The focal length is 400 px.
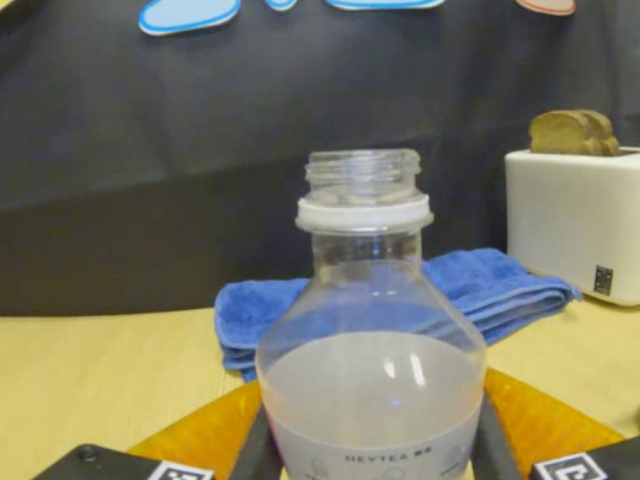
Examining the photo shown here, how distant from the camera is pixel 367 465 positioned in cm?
8.5

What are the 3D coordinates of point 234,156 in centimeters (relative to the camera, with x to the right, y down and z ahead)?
(-9.4, -9.9, 40.8)

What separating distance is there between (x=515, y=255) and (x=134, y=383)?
455 mm

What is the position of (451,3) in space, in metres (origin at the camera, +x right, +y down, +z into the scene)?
(0.153, -0.325, 0.376)

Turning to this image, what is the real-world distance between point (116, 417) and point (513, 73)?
23.82 inches

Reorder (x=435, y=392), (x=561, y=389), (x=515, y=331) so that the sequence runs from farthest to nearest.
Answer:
(x=515, y=331)
(x=561, y=389)
(x=435, y=392)

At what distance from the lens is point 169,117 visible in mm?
393

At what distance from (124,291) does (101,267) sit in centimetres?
4.4

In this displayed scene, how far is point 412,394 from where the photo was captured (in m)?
0.085

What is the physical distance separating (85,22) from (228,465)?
52.8 cm

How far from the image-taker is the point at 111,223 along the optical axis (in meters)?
0.420

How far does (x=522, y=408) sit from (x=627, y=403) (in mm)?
200

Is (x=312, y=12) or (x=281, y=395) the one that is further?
(x=312, y=12)

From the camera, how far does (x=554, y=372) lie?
0.262 metres

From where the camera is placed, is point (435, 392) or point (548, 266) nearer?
point (435, 392)

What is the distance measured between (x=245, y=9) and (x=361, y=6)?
0.133 meters

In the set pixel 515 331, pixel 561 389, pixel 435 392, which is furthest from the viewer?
pixel 515 331

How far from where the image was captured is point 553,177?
1.145 ft

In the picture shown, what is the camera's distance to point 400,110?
0.405 m

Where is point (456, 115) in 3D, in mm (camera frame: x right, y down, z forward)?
(155, -162, 411)

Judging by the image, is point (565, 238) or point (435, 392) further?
point (565, 238)

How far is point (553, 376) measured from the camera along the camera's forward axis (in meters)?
0.259

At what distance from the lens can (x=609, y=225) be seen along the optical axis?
0.982ft
